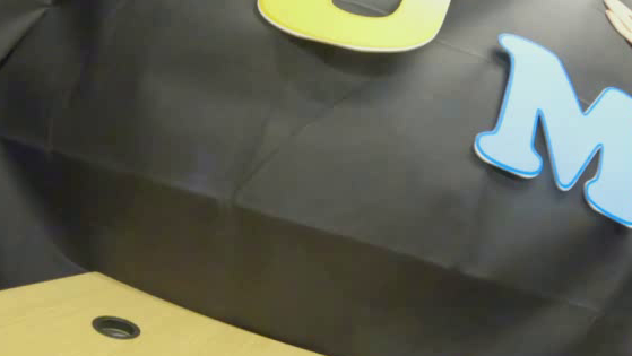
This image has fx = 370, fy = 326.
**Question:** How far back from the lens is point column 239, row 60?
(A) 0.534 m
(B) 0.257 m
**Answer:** (A) 0.534 m

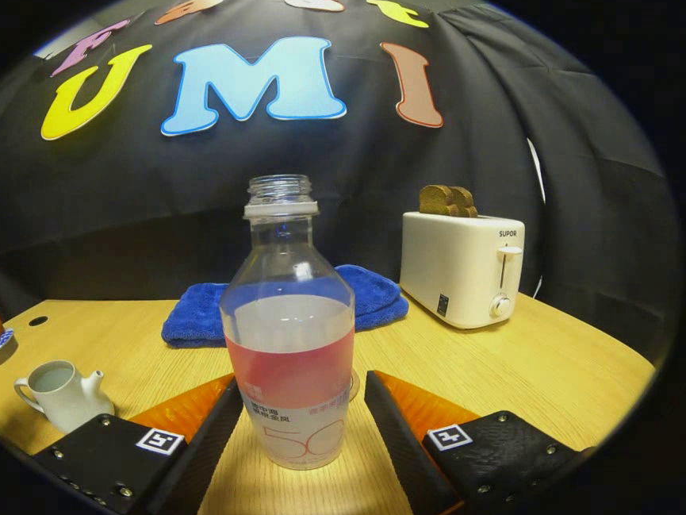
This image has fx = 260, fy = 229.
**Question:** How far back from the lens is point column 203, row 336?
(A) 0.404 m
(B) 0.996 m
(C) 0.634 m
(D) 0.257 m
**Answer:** (D) 0.257 m

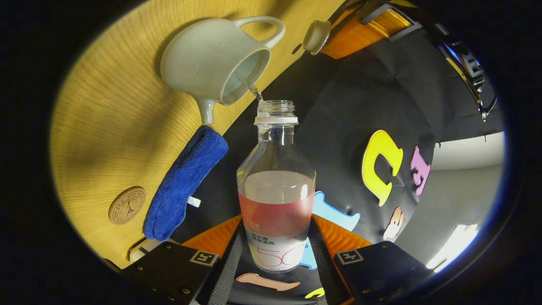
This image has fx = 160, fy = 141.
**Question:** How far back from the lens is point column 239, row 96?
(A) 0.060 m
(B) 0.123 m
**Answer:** (B) 0.123 m

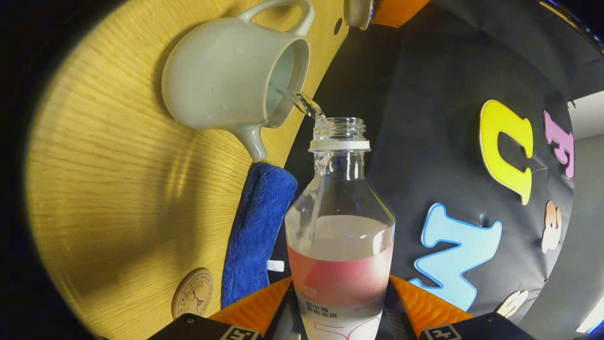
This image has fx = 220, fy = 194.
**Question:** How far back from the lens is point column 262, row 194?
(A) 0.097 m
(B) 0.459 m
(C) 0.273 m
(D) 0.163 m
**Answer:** (C) 0.273 m

